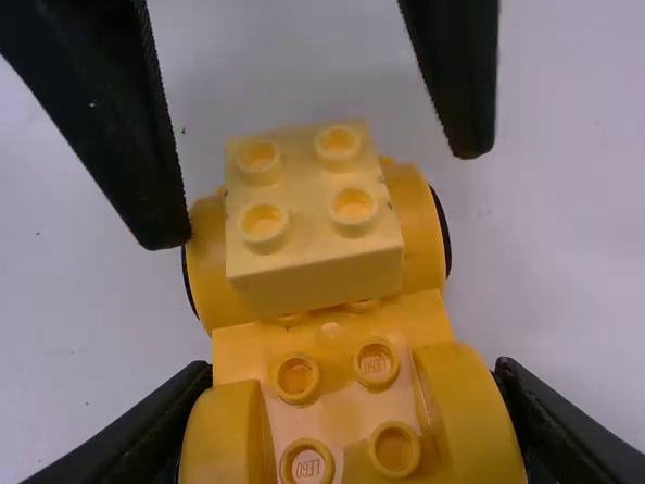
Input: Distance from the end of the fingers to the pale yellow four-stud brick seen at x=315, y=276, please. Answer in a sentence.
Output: The distance separating the pale yellow four-stud brick seen at x=315, y=276 from the fingertips is 3.1 cm.
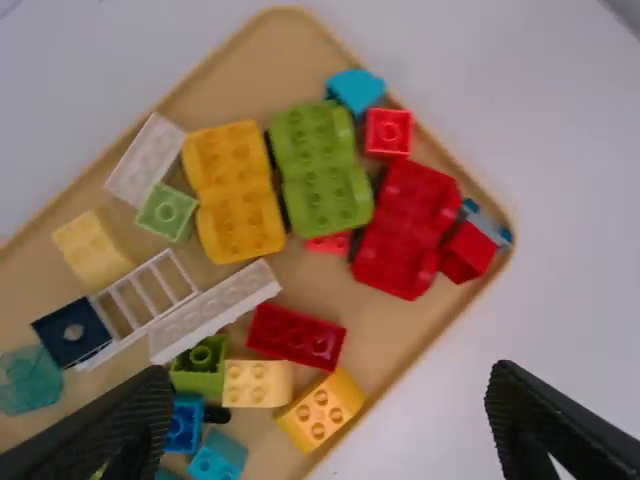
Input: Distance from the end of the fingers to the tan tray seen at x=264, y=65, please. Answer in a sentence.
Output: The distance separating the tan tray seen at x=264, y=65 from the fingertips is 27.4 cm.
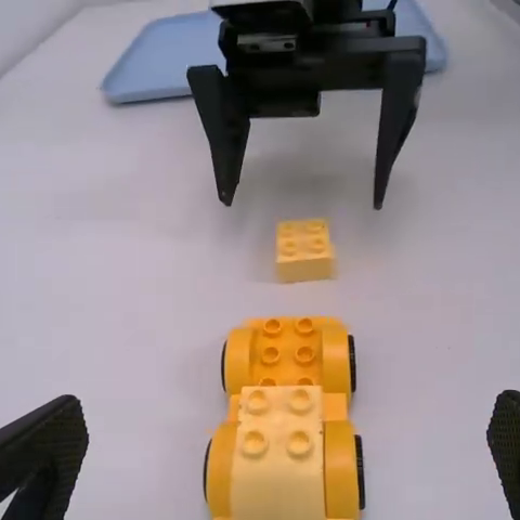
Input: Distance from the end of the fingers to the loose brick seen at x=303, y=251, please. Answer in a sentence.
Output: The distance separating the loose brick seen at x=303, y=251 from the fingertips is 15.9 cm.
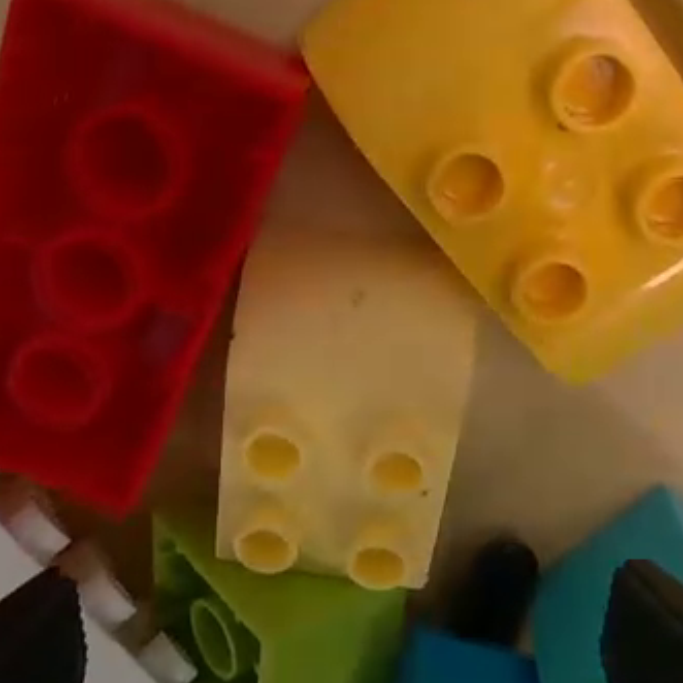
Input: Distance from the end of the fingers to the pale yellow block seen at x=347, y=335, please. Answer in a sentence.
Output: The distance separating the pale yellow block seen at x=347, y=335 from the fingertips is 3.5 cm.
